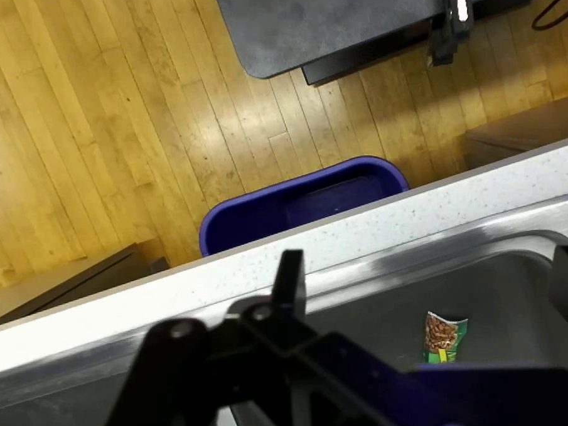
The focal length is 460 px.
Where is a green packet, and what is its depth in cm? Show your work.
Position in the image: (445, 331)
Endpoints: (425, 336), (459, 343)
Span in pixels = √((459 - 425)² + (343 - 336)²) = 35 px
Actual span ≈ 4.2 cm
Depth = focal length × actual span / span in pixels = 460 × 4.2 / 35 = 55.2 cm
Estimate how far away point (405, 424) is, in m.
0.071
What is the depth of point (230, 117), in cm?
129.1
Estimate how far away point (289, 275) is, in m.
0.138
